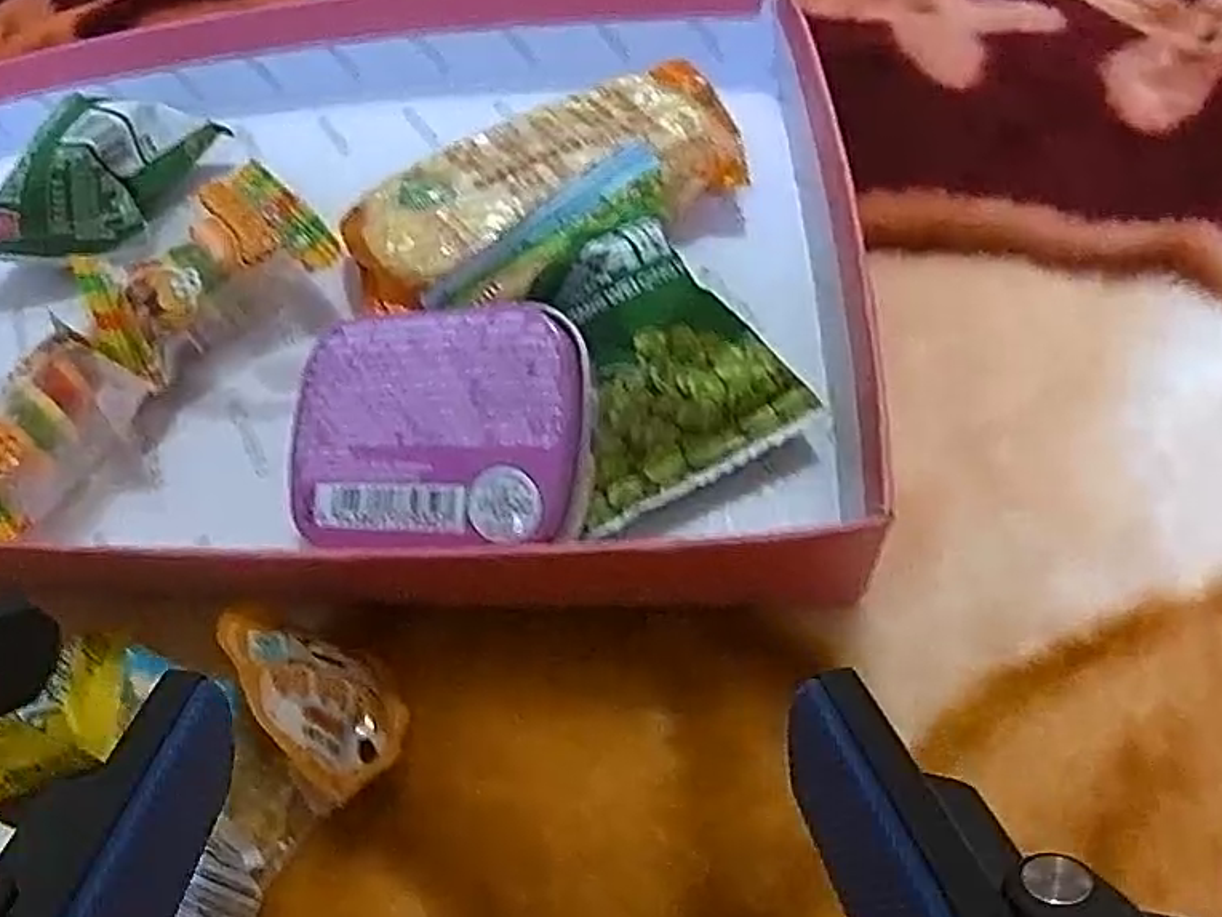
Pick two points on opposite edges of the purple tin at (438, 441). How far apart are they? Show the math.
Physical size: about 4.3 cm
Edges: (436, 310), (440, 549)
Size in pixels = sqrt((440 - 436)^2 + (549 - 310)^2) = 239 px
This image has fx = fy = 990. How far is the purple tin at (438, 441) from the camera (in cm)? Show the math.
Distance from the camera = focal length * physical size / size in pixels = 990 * 4.3 / 239 = 17.8 cm
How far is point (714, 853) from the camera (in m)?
0.152
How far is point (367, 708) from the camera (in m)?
0.159
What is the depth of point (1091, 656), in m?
0.158
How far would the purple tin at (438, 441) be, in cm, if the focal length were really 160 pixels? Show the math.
Distance from the camera = focal length * physical size / size in pixels = 160 * 4.3 / 239 = 2.9 cm
